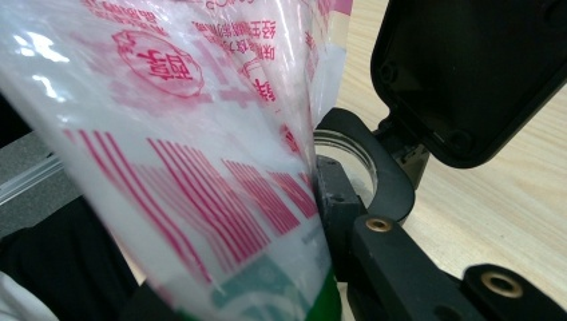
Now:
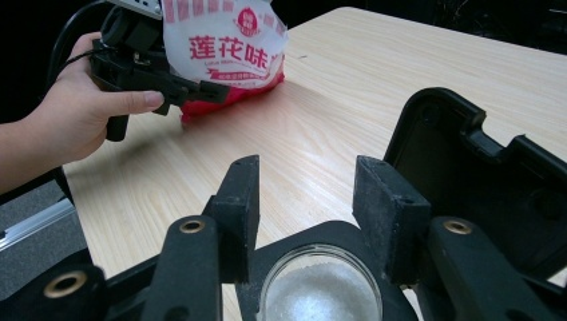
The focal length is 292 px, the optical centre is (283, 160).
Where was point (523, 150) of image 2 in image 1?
on the gripper
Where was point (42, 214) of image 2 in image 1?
[32, 170]
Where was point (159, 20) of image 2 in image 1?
out of view
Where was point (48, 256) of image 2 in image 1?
[46, 209]
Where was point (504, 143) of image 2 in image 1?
hidden
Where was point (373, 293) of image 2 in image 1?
[368, 171]
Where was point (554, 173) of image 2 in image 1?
on the gripper
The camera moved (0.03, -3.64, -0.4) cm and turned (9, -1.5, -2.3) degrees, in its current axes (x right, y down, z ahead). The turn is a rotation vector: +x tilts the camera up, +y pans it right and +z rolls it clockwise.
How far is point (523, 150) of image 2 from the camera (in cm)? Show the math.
Match in image 1: it moves with the camera, so can't triangulate
Depth ≈ 8.4 cm
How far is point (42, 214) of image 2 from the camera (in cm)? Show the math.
Match in image 1: (32, 170)
Lens distortion: small
With the camera's turn undone = (32, 170) rotated by (-9, 1.5, 2.3) degrees = (40, 206)
Parallax in y = 206 - 214 = -8 px, too small to triangulate
Depth ≈ 115.2 cm
